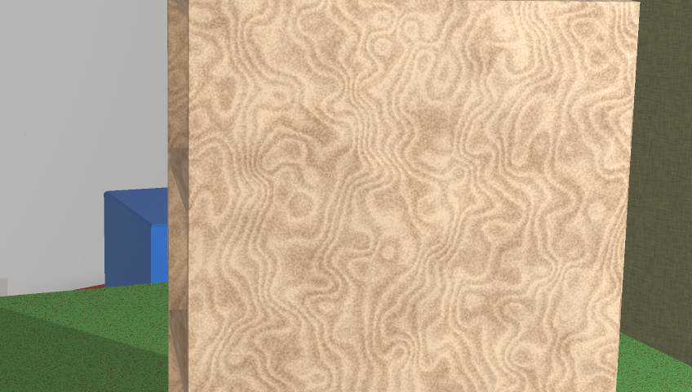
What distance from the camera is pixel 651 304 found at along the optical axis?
3.969 m

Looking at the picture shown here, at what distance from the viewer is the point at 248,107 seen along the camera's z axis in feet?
3.283

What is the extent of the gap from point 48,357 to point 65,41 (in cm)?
289.4

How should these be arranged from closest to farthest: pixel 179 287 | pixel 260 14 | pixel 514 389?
pixel 260 14, pixel 514 389, pixel 179 287

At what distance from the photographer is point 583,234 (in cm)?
106.3

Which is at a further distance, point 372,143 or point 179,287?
point 179,287

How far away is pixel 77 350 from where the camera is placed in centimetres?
163.4

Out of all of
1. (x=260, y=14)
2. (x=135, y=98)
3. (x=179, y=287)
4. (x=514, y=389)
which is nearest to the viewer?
(x=260, y=14)

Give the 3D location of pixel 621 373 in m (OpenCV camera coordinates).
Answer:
(0.300, 0.193, 1.598)

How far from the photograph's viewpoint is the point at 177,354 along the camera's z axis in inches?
45.52

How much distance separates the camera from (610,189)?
1.060 m

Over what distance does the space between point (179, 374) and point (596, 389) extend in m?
0.374

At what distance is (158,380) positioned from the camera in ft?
5.049

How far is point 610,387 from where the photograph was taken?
109.1 centimetres

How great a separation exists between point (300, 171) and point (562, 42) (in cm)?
20.5

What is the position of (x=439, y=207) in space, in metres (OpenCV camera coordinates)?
(0.066, 0.008, 1.039)

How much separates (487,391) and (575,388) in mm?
67

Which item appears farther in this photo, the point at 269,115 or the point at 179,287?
the point at 179,287

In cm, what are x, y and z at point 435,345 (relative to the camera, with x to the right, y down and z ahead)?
(6.4, 10.8, 106.0)

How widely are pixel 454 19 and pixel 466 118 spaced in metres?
0.070

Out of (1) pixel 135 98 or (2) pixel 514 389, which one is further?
(1) pixel 135 98

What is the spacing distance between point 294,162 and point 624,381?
68.5 cm

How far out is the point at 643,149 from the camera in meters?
3.927
